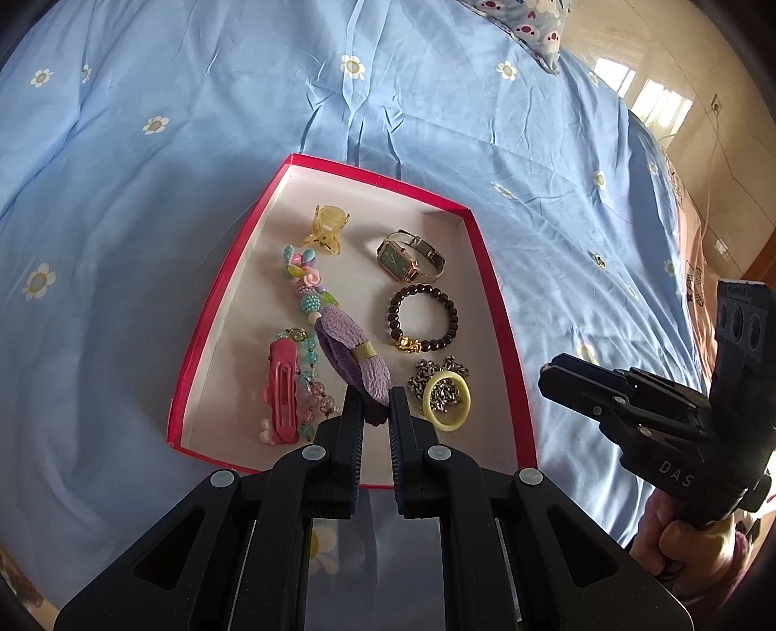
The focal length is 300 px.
Q: Which is nearer in depth, the red tray at <500, 312> or the pink snap clip at <282, 391>? Answer in a sentence.
A: Looking at the red tray at <500, 312> and the pink snap clip at <282, 391>, the camera sits closer to the pink snap clip.
Q: Say the depth of the blue flowered bedsheet at <194, 146>. Answer in a sentence.
A: From the lens, the blue flowered bedsheet at <194, 146> is about 12 inches away.
Q: In this picture, how far from the camera is the purple bow hair clip at <353, 357>? Answer in a sentence.
A: The estimated depth of the purple bow hair clip at <353, 357> from the camera is 5 inches.
